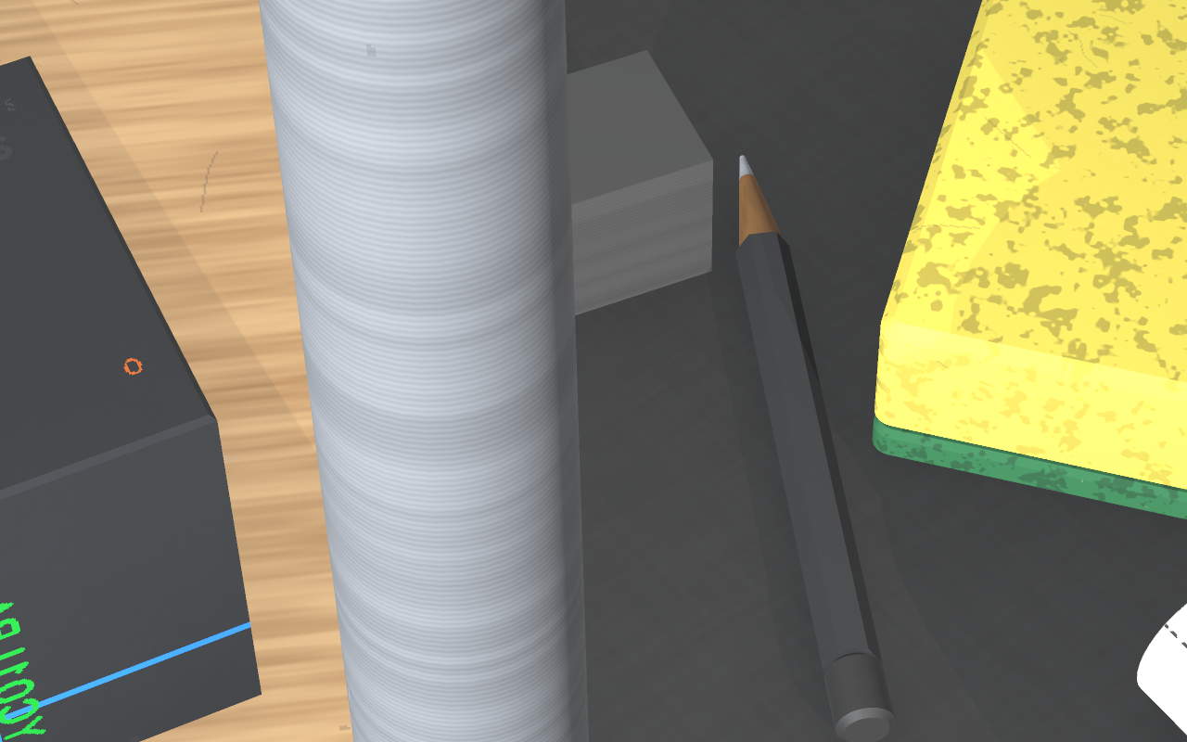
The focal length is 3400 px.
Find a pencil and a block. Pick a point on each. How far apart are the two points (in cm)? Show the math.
Pencil: at (810, 475), depth ≈ 50.3 cm
Block: at (634, 184), depth ≈ 51.7 cm
Gap in the image plane ≈ 5.1 cm
Depth gap = 51.7 − 50.3 = 1.4 cm
Straight-line distance = √(gap in the image plane² + depth gap²) = √(5.1² + 1.4²) = 5.3 cm
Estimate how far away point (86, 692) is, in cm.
46.0
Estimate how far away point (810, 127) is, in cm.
56.0
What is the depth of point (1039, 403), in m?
0.495
